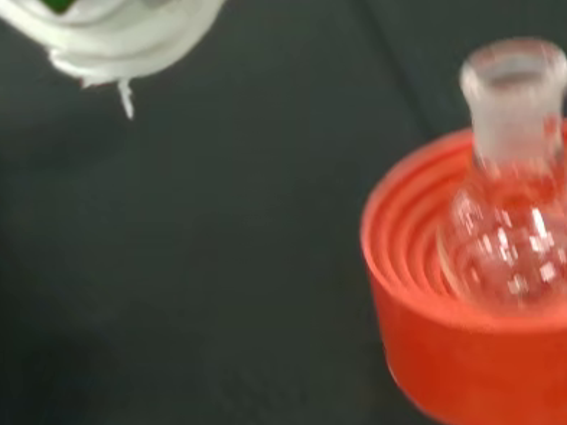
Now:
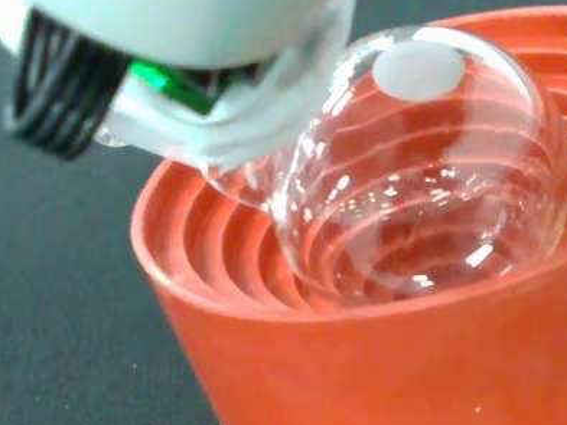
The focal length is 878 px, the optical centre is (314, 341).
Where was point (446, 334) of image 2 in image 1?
[556, 340]
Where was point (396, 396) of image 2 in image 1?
[524, 364]
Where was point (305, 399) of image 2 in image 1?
[475, 362]
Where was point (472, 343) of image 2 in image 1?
out of view
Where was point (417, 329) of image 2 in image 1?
[543, 337]
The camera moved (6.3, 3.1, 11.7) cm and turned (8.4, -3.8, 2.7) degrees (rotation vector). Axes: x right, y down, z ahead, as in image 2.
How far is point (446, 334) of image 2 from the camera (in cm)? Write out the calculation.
In image 1: (556, 340)
Lens distortion: small
Corrected for the turn = (556, 340) rotated by (-8.4, 3.8, -2.7) degrees = (625, 458)
Parallax in x = 625 - 446 = 179 px
Pixels from centre = 625 - 314 = 311 px
Depth = (focal length * move right - pixels from centre * move ahead) / parallax = (878 * 6.3 - 311 * 11.7) / 179 = (5531.4 - 3638.7) / 179 = 1892.7 / 179 = 10.6 cm
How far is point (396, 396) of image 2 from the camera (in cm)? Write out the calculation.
In image 1: (524, 364)
Lens distortion: small
Corrected for the turn = (524, 364) rotated by (-8.4, 3.8, -2.7) degrees = (594, 484)
Parallax in x = 594 - 396 = 198 px
Pixels from centre = 594 - 314 = 280 px
Depth = (focal length * move right - pixels from centre * move ahead) / parallax = (878 * 6.3 - 280 * 11.7) / 198 = (5531.4 - 3276) / 198 = 2255.4 / 198 = 11.4 cm
